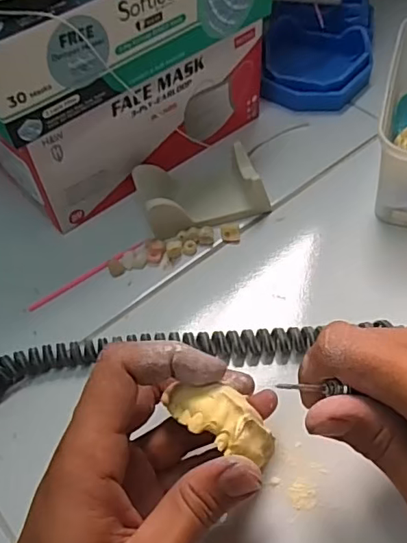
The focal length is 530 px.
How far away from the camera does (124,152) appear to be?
38.5cm

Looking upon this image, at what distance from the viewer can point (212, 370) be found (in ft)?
0.756

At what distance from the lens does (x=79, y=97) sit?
330 mm

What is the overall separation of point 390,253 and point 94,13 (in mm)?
242

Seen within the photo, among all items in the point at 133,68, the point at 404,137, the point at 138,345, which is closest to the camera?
the point at 138,345

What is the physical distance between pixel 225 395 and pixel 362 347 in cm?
6.4

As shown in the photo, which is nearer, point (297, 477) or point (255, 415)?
point (255, 415)

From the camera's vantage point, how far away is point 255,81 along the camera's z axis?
43.6 cm

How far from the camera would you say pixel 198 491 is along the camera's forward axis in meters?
0.213

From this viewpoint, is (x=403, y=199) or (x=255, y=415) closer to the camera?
(x=255, y=415)

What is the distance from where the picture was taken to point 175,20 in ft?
1.125

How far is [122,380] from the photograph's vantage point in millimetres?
219

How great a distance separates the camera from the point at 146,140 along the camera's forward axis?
0.394 meters

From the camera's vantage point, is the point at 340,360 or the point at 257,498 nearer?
the point at 340,360

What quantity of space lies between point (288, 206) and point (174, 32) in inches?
5.49

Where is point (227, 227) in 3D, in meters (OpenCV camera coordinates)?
(0.018, -0.031, 0.387)

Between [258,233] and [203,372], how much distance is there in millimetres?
180

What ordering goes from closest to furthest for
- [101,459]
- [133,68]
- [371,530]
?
[101,459]
[371,530]
[133,68]

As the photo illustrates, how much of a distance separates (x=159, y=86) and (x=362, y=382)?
25.5cm

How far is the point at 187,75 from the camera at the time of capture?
382 millimetres

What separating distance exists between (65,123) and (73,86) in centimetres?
2.4

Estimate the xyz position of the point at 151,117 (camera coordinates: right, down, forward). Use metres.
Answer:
(-0.036, -0.106, 0.381)

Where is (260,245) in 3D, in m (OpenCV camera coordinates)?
(0.041, -0.018, 0.384)
